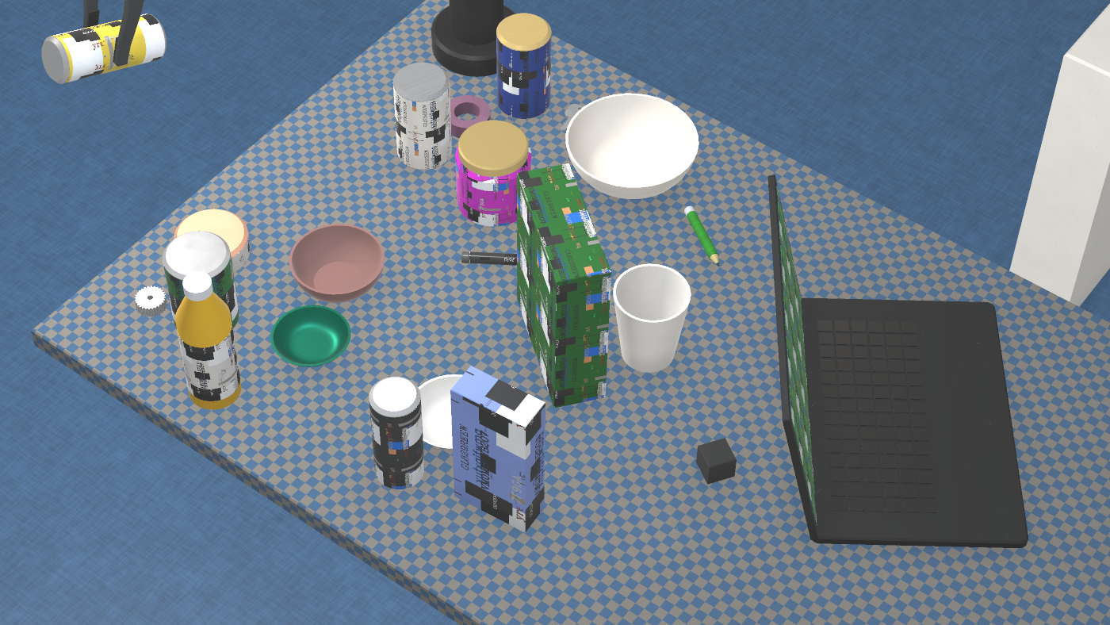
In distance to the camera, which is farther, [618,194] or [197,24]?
[197,24]

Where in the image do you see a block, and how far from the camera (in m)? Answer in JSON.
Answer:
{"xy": [716, 461], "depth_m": 2.340}

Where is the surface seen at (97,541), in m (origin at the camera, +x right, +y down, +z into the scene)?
(-0.712, 0.356, 3.440)

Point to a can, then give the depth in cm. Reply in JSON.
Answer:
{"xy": [99, 49], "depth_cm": 243.0}

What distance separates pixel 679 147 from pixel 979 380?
472 millimetres

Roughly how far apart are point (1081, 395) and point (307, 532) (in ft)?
4.671

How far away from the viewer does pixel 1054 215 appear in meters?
3.585

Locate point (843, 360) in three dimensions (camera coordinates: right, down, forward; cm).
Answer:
(32.1, 5.3, 245.6)

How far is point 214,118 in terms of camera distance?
4053 mm

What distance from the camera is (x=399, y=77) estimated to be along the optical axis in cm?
258.7

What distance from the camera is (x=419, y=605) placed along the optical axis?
337.0cm

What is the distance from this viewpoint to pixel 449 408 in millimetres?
2416

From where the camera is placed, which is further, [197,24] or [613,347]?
[197,24]

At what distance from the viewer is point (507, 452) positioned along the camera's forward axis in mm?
2227

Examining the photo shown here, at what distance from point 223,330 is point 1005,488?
846 mm

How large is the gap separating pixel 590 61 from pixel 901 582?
0.842 m

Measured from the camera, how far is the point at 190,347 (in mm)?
2339

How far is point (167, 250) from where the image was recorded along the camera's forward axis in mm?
2421

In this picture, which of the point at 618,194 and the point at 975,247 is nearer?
the point at 618,194
